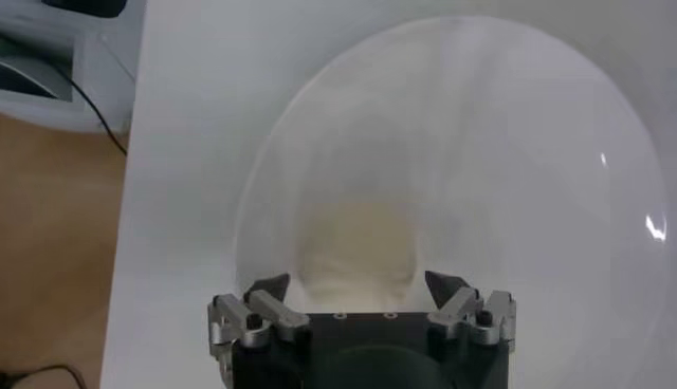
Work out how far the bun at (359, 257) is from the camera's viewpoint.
Looks like 24.2 centimetres.
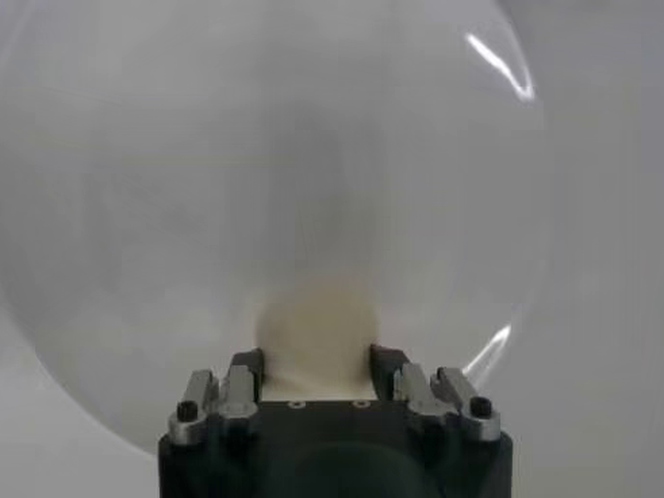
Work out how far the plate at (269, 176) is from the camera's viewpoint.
Looks like 25.0 centimetres.
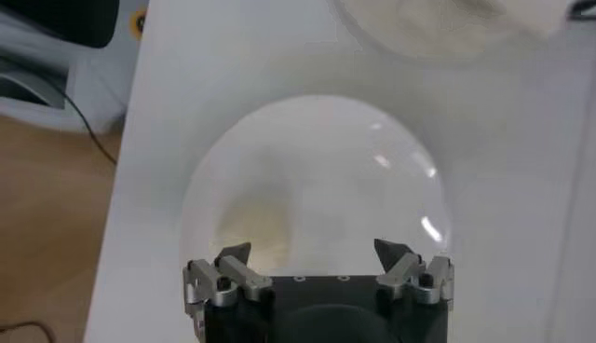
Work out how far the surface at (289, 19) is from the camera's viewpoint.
Looks like 35.0 centimetres.
